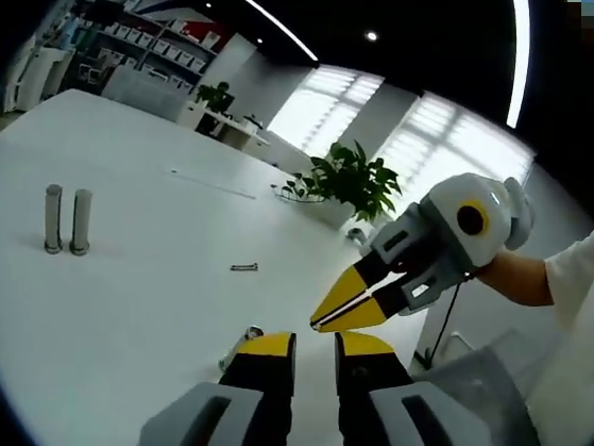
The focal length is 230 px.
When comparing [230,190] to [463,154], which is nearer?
[230,190]

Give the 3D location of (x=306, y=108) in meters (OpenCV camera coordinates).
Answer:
(0.143, -2.061, 3.652)

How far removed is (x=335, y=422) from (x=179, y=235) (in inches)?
12.16

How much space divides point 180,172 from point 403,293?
506mm

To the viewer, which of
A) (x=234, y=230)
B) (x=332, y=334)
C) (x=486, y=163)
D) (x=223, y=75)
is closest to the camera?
(x=332, y=334)

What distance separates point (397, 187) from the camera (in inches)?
33.13

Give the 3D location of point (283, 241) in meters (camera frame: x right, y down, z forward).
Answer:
(-0.031, 0.041, 0.505)

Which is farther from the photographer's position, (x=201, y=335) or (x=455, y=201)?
(x=201, y=335)

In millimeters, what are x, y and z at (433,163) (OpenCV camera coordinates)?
(1566, -717, 2204)

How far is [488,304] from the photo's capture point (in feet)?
5.01

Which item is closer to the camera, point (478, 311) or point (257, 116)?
point (478, 311)

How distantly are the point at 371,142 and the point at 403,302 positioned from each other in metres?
2.93

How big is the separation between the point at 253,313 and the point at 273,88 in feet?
16.89

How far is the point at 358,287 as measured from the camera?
14.8cm

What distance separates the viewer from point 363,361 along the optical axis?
0.234 ft

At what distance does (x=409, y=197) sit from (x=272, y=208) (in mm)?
2165

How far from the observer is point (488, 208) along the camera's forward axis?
0.11 m

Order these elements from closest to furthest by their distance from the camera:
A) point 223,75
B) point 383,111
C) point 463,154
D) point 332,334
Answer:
point 332,334 → point 463,154 → point 383,111 → point 223,75

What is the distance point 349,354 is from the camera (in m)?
0.08

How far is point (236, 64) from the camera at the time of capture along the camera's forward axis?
4.19 metres

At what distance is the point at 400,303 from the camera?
14.3cm

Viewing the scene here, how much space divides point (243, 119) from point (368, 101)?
2.07 metres

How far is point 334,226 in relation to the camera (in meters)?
0.95
